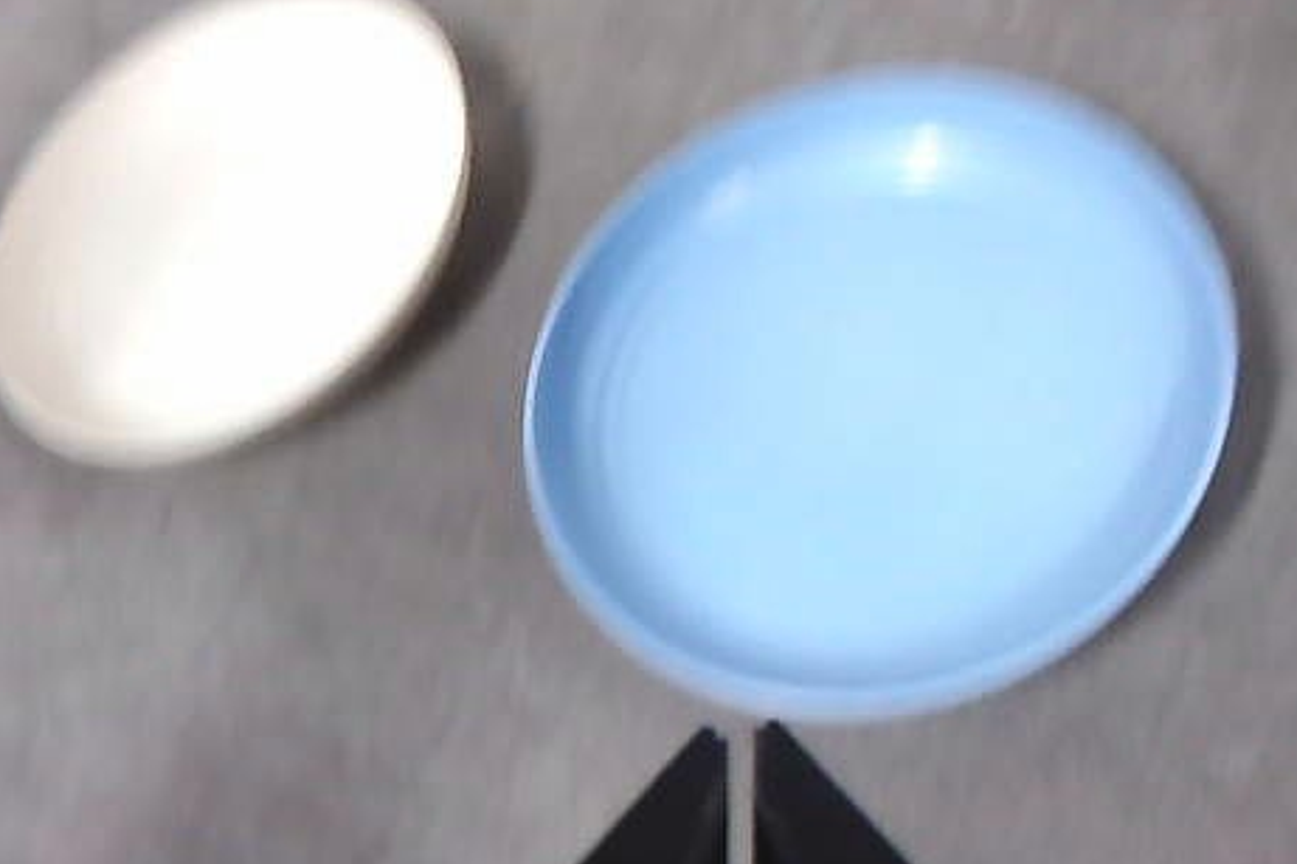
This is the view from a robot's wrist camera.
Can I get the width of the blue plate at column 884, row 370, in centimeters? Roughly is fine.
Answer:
20cm
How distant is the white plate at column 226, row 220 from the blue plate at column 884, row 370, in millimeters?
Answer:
265mm
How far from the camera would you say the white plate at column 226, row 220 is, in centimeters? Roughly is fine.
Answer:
48cm
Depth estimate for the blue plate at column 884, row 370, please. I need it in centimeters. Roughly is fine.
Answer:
37cm
